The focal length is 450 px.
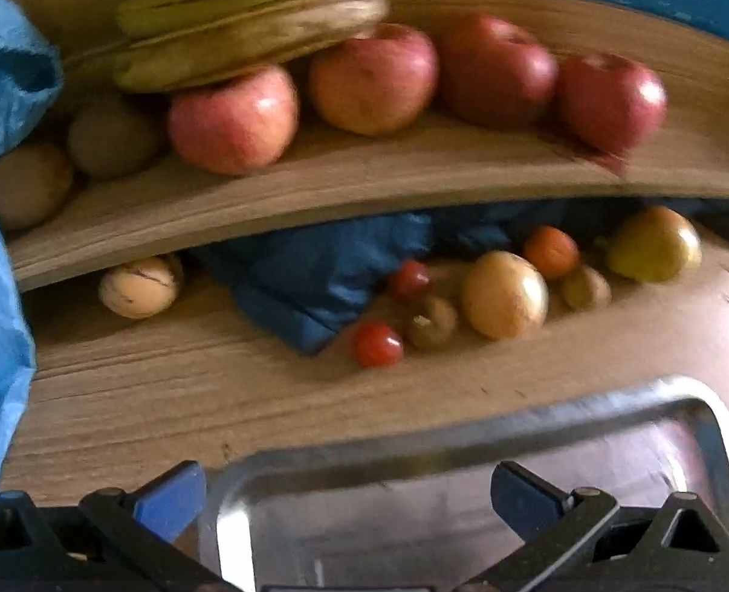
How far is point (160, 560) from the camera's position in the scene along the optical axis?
0.203ft

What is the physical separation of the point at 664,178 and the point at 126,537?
1.030 feet

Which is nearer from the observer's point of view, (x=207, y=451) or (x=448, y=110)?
(x=207, y=451)

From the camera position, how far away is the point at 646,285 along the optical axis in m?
0.267

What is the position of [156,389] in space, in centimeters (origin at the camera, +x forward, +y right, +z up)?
(23.4, -12.0, -5.2)

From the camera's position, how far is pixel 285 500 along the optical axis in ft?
0.651

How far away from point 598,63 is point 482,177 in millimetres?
107

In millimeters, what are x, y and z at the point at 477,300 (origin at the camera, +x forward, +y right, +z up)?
(231, 59, -2)

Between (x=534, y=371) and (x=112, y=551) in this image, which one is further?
(x=534, y=371)

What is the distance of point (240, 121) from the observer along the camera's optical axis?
0.187 meters

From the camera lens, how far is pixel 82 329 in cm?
25.6

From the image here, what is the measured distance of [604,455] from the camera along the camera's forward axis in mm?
206

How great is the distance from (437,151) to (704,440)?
9.19 inches

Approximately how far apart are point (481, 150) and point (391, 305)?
4.08 inches

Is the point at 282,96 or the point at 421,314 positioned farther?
the point at 421,314

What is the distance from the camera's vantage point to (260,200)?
0.713ft

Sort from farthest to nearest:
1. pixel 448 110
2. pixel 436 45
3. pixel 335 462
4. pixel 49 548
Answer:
pixel 448 110 > pixel 436 45 > pixel 335 462 > pixel 49 548

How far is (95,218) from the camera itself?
21.8cm

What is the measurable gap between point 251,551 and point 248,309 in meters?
0.131

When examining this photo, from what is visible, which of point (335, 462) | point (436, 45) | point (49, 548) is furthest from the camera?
point (436, 45)

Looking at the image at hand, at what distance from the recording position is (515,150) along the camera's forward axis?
0.236 metres

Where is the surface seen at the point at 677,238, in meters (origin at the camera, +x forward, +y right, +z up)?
(0.232, 0.197, 0.043)
